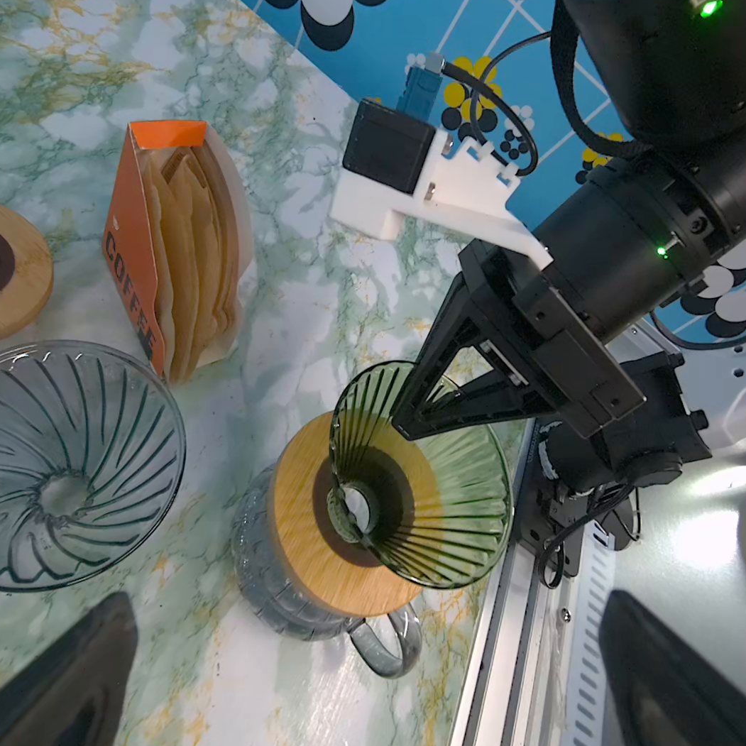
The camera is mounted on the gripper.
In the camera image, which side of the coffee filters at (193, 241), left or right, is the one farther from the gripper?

Left.

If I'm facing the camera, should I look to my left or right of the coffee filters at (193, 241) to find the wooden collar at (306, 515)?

Left.

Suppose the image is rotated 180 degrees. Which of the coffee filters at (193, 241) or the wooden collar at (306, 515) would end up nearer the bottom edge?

The coffee filters.

